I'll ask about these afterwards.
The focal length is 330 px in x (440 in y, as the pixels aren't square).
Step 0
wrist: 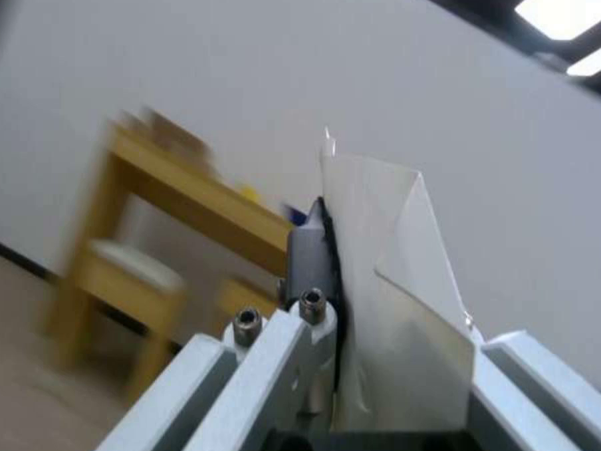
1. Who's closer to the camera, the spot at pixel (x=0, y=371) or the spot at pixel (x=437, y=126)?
spot at pixel (x=0, y=371)
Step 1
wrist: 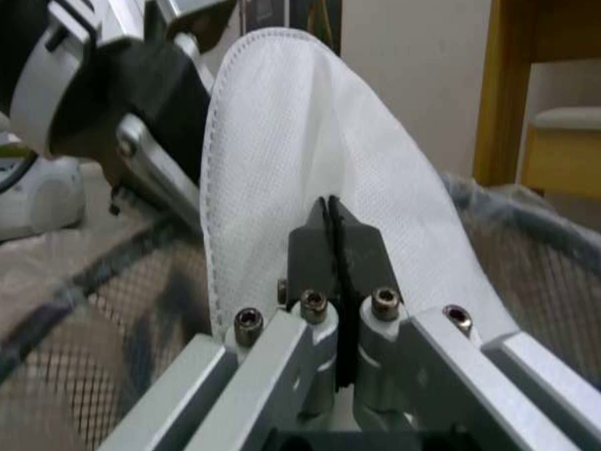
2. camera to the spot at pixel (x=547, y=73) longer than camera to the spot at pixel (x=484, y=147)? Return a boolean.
True
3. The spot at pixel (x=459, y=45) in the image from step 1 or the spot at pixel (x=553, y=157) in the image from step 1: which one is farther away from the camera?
spot at pixel (x=459, y=45) in the image from step 1
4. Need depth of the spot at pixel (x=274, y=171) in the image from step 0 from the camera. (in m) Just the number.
1.98
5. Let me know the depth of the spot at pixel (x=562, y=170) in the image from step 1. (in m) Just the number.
0.83
